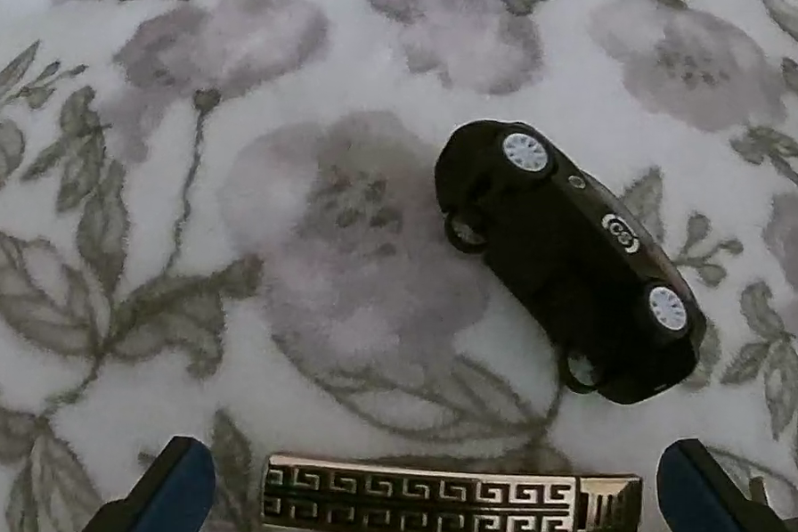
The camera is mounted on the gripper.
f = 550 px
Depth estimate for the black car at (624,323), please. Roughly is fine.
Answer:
11 centimeters.
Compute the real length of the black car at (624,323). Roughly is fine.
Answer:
7 centimeters.
